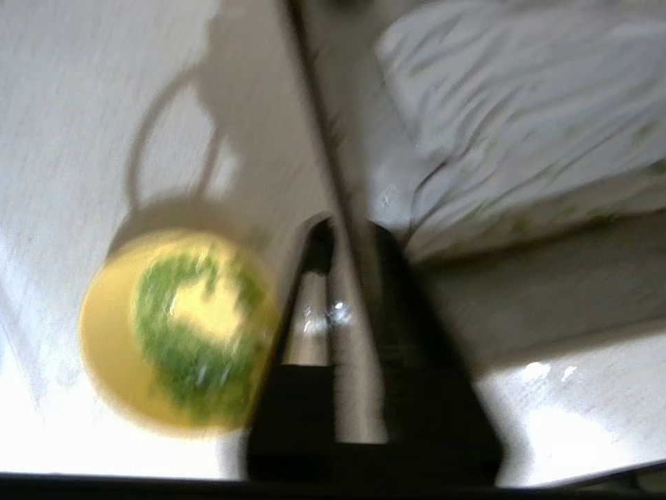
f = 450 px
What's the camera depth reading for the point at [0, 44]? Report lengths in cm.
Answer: around 24.1 cm
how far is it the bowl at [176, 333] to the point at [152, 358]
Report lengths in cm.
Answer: around 2.4 cm
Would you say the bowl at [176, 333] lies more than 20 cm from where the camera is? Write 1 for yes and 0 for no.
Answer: 1
